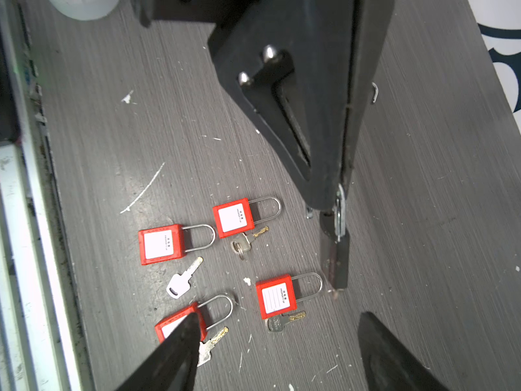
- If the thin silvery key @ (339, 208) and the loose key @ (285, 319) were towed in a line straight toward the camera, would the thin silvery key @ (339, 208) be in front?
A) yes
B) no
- A)
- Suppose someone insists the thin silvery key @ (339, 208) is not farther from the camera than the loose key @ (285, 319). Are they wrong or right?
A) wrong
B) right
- B)
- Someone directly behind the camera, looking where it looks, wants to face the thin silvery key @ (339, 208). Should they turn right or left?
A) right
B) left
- A)
